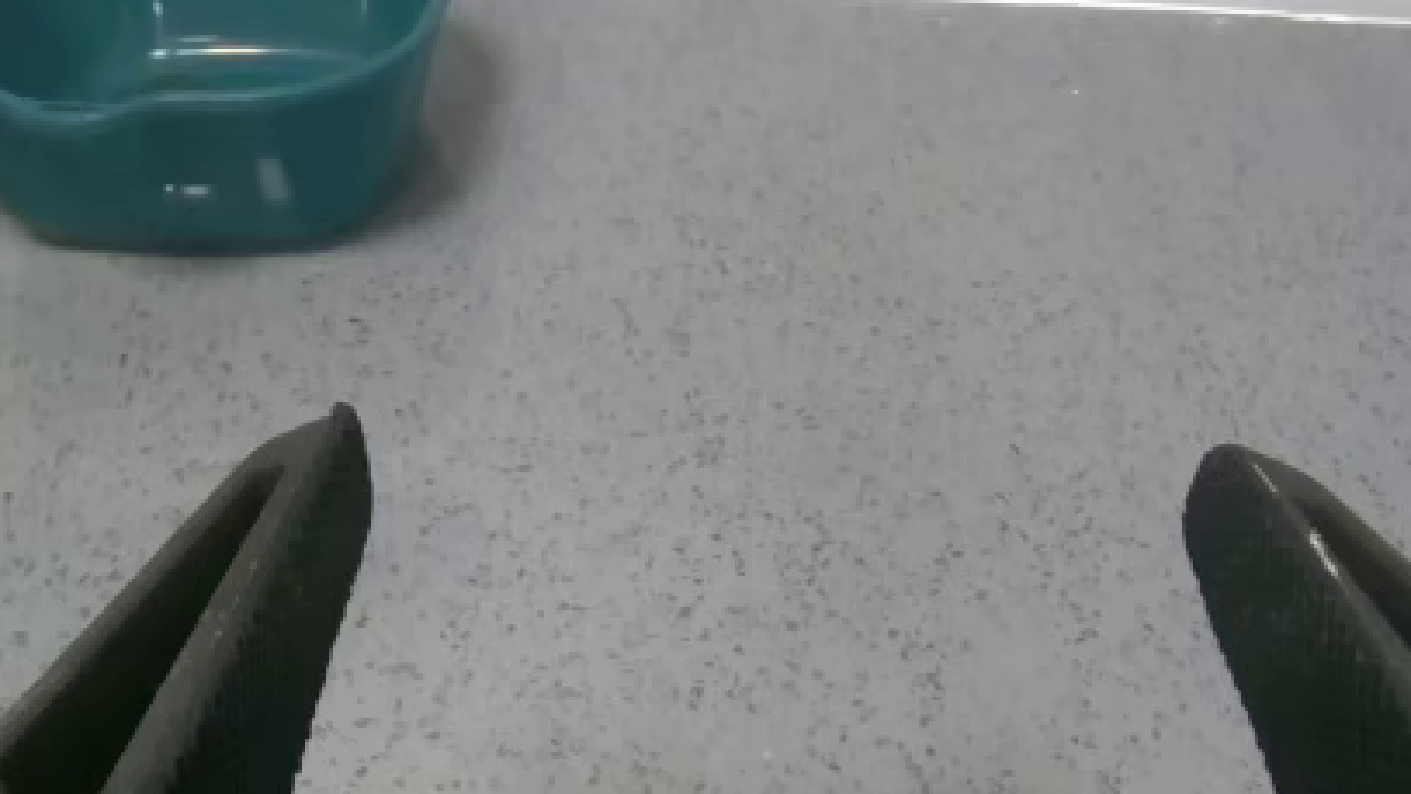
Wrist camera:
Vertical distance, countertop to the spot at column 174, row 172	47 mm.
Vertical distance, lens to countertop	257 mm.
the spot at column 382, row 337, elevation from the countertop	0 mm.
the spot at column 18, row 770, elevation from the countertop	187 mm.
